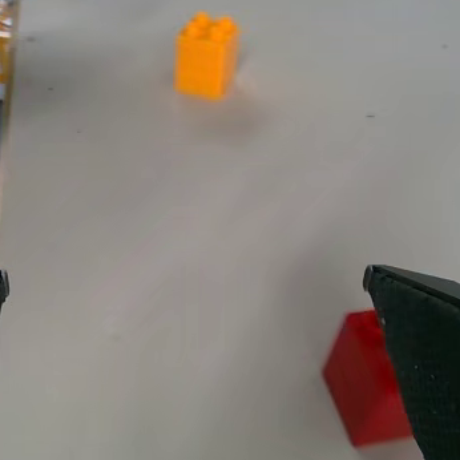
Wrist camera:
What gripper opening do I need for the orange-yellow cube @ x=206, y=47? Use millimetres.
36 mm
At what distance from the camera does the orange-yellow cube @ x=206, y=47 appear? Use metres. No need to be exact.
0.31 m
